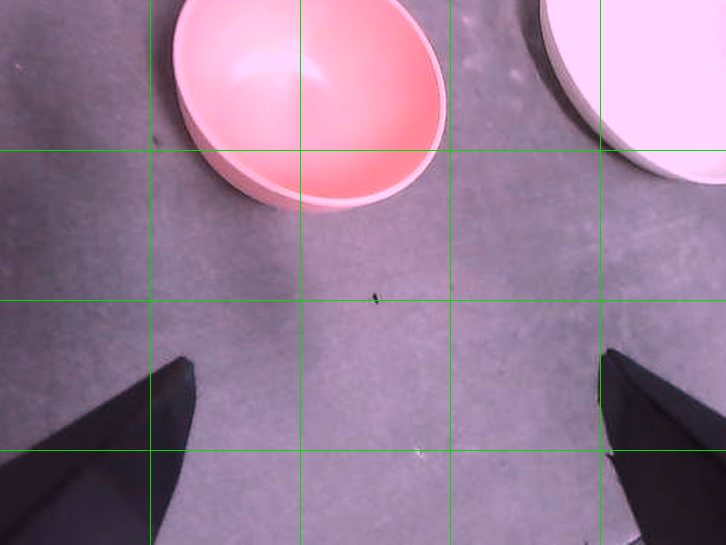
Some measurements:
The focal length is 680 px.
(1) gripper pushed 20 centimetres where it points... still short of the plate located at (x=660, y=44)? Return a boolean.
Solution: true
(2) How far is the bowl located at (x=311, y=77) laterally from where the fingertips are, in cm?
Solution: left 4.6
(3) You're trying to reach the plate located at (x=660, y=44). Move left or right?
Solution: right
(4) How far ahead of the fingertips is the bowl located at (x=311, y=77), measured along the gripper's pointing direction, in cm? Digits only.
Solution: 24.3
